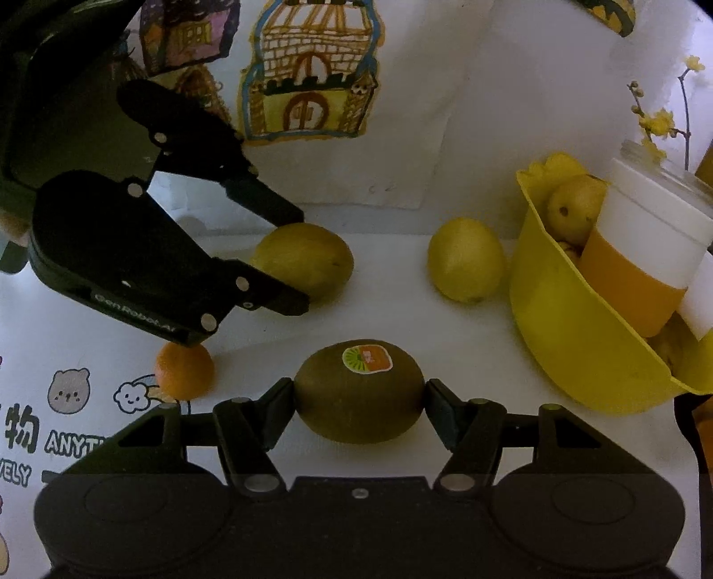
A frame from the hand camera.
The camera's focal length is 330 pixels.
The camera is separated from the spot at pixel (312, 229) by 19 cm.
The camera is separated from the spot at pixel (290, 292) by 17 cm.
The camera is separated from the spot at pixel (177, 48) by 12 cm.
The estimated distance from the spot at pixel (177, 48) to the spot at pixel (313, 63) is 8 cm.
Relative to the camera, the spot at pixel (549, 144) is deeper than the spot at pixel (313, 63) by 6 cm.
